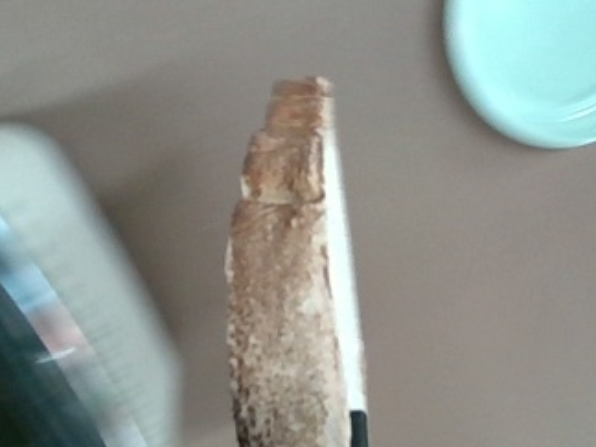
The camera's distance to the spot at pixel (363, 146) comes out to 53.8 cm.
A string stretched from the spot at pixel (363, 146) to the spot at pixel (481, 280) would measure 15.3 cm.
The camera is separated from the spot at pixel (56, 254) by 38.9 cm.
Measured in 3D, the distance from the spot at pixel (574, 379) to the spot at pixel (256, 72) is 38.5 cm.
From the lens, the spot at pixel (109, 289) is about 44.9 cm away.
